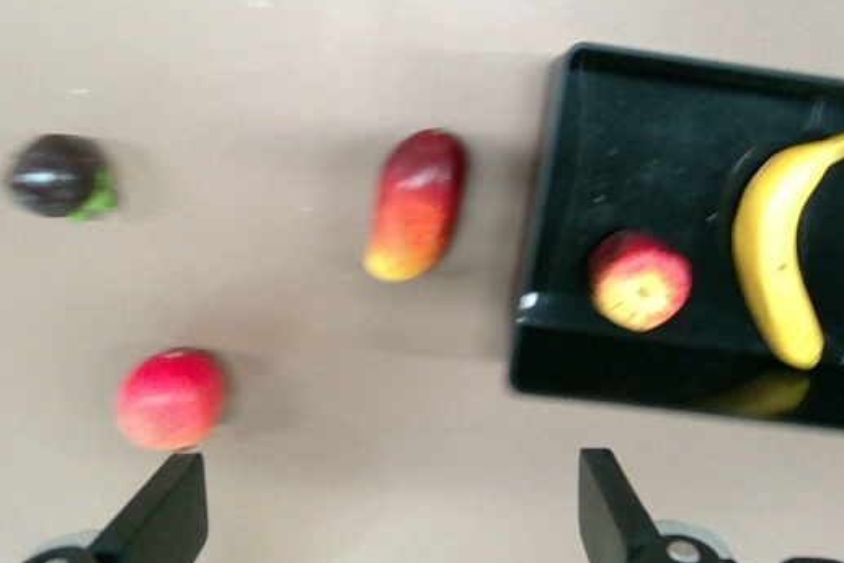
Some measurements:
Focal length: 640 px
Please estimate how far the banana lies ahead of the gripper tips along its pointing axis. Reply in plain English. Measured along the approach axis, the fingertips are short of the banana by 12 inches.
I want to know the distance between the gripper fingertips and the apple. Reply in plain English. The apple is located 13 inches from the end effector's fingertips.
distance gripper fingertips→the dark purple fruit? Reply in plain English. The gap from the gripper tips to the dark purple fruit is around 16 inches.
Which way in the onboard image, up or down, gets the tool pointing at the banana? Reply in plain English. In the gripper's camera frame, the direction toward the banana is up.
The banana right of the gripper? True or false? true
